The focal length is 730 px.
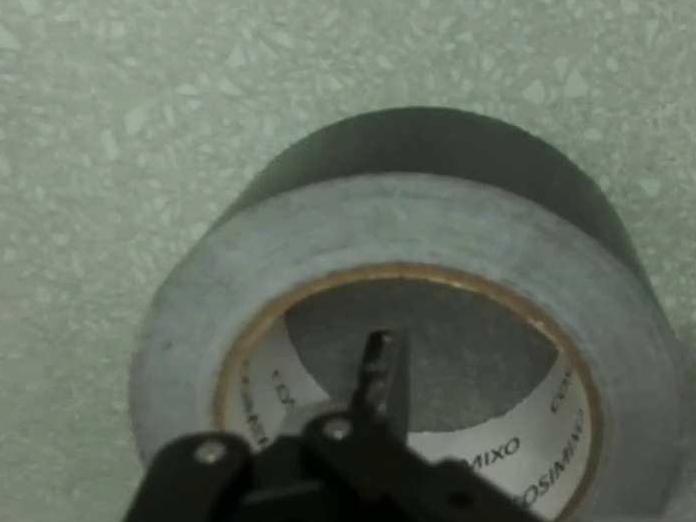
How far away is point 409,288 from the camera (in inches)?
7.70

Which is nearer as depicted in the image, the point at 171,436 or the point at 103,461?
the point at 171,436

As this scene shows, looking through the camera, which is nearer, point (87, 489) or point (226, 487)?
point (226, 487)

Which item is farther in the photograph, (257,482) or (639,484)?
(639,484)

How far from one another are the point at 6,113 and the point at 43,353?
7.0cm

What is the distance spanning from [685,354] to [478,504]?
12.8 cm

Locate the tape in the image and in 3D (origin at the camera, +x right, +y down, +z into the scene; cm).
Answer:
[449,142], at (2.0, -2.3, 14.0)

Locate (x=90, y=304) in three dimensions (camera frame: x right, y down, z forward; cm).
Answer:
(-6.9, 1.2, 21.2)

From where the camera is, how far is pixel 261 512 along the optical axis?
0.370 feet

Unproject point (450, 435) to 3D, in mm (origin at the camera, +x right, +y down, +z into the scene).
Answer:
(31, 52, 214)

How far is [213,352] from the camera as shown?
5.58 inches

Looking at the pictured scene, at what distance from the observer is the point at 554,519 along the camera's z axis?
0.162 metres

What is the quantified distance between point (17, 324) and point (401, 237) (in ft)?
0.465

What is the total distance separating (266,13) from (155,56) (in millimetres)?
29

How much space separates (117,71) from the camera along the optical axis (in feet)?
0.592

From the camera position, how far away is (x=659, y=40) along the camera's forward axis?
15.7cm

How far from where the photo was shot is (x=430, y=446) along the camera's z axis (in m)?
0.214

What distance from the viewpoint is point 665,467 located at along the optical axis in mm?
145
